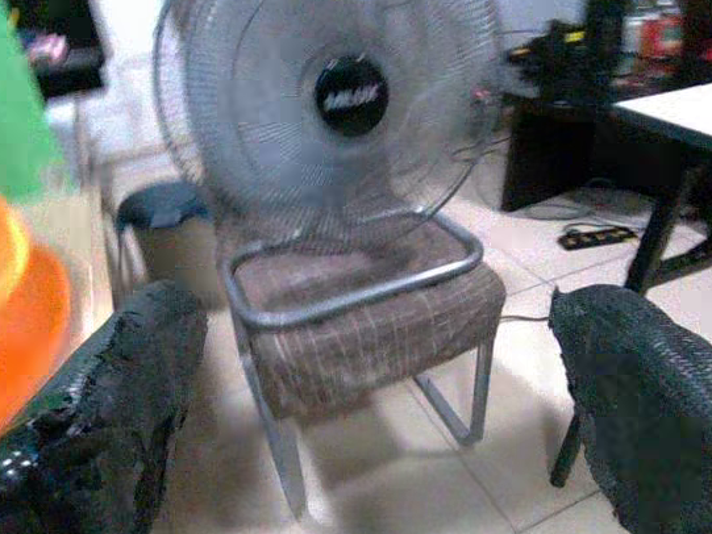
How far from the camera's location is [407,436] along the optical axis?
1.016 meters

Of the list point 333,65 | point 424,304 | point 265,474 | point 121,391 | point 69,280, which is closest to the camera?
point 121,391

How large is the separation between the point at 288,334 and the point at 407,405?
1.462ft

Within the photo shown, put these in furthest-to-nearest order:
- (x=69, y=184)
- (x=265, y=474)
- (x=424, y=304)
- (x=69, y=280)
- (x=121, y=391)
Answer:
(x=265, y=474) → (x=424, y=304) → (x=69, y=184) → (x=69, y=280) → (x=121, y=391)

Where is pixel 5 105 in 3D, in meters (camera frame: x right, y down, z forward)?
(-0.285, -0.131, 0.428)

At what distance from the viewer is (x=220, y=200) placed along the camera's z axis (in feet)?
2.448

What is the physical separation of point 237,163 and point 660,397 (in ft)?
2.130

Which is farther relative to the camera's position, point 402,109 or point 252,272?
point 252,272

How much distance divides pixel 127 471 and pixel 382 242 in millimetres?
767

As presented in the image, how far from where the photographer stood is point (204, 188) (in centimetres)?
70.7

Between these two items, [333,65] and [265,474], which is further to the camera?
[265,474]

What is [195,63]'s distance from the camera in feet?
2.018

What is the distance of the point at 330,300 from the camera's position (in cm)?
74.7

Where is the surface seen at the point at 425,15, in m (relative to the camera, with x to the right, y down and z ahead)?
(0.080, -0.292, 0.620)

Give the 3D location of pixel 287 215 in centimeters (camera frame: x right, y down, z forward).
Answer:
(-9.9, -7.4, 76.8)

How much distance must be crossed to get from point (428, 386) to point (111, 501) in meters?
1.058

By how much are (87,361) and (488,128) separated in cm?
71.4

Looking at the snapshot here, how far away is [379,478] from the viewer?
95.3 cm

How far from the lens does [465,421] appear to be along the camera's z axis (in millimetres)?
1024

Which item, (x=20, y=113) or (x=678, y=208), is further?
(x=678, y=208)

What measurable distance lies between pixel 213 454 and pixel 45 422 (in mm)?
1048

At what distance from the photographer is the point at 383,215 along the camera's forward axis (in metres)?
0.782

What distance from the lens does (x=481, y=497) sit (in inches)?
35.95
